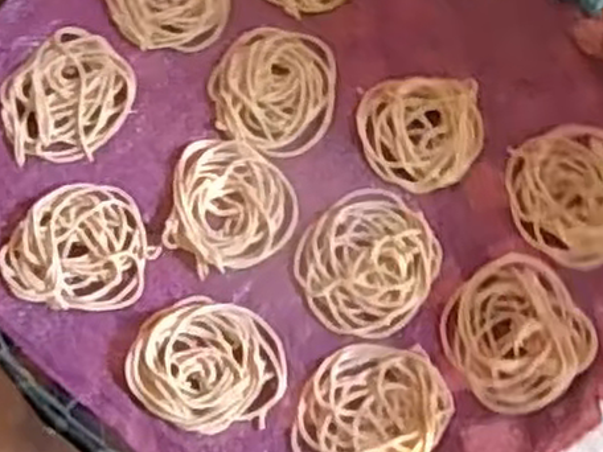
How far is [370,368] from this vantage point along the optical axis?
47.1 cm

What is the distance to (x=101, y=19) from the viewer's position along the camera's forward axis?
1.676 feet

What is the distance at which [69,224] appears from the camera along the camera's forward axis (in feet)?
1.537

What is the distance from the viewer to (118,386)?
17.71 inches

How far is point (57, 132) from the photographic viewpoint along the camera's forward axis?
48.6 cm

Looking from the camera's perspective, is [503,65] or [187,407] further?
[503,65]

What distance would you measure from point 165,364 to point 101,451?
4.9 centimetres

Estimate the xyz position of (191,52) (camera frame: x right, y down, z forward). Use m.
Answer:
(-0.060, -0.095, 0.513)

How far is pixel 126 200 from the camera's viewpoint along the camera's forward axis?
48.2 centimetres

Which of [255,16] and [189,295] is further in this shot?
[255,16]

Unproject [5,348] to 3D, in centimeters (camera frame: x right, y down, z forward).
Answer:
(-14.1, 5.9, 44.9)

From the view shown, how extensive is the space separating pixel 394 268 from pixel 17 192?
19.4 centimetres

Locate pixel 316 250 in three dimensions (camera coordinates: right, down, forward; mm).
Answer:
(7, 12, 486)

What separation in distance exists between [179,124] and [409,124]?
0.403ft

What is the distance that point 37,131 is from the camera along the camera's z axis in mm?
483

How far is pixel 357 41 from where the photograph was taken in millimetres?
528

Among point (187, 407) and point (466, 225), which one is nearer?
point (187, 407)

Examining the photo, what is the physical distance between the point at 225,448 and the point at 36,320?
10.9 cm

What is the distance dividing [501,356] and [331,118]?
14.8 centimetres

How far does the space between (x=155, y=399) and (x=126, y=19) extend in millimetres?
207

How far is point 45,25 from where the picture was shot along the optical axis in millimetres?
504
